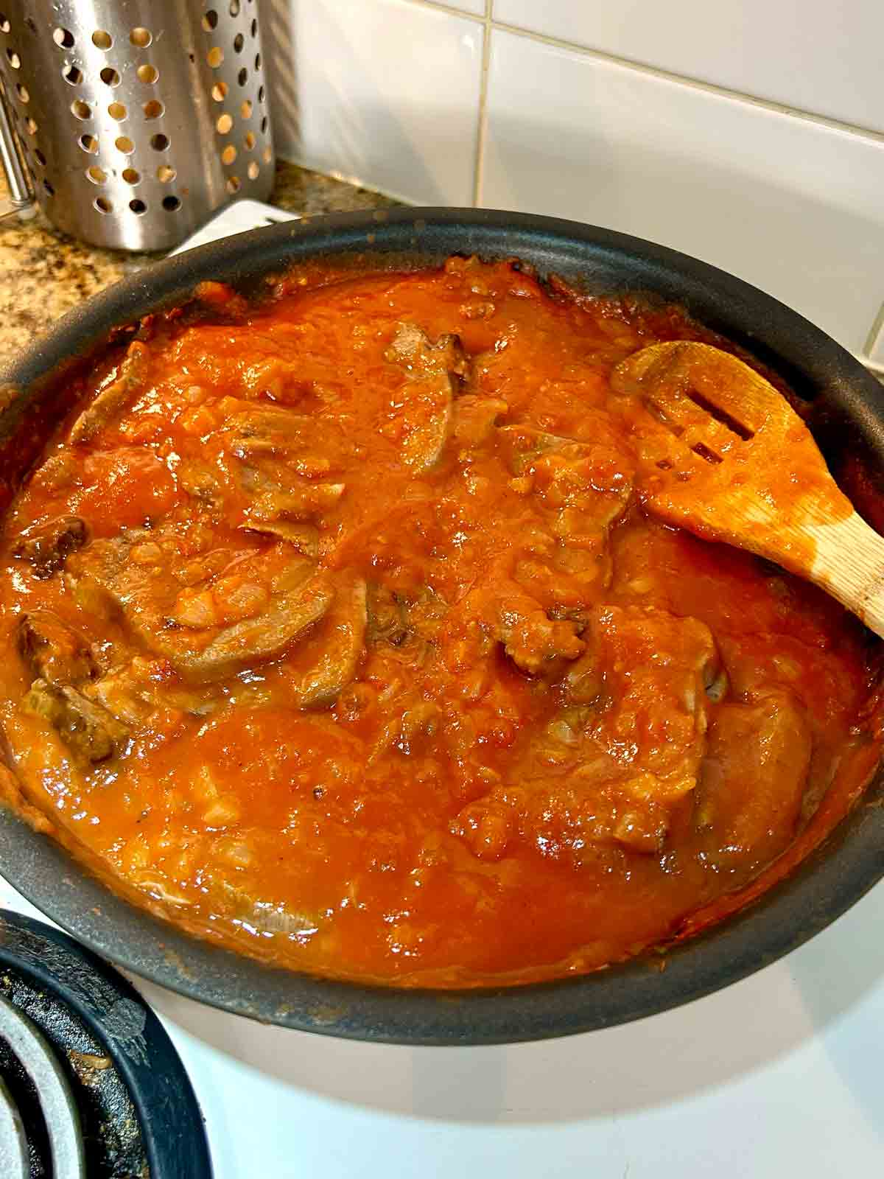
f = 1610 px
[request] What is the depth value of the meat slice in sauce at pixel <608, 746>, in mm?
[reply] 495 mm.
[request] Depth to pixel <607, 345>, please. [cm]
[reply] 60.4 cm.
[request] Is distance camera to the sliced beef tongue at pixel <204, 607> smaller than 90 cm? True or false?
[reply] True.
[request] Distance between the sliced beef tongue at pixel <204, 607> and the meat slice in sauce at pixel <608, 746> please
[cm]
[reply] 13.3 cm.
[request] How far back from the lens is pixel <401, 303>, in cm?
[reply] 61.2 cm.
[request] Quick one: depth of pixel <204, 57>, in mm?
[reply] 635 mm.
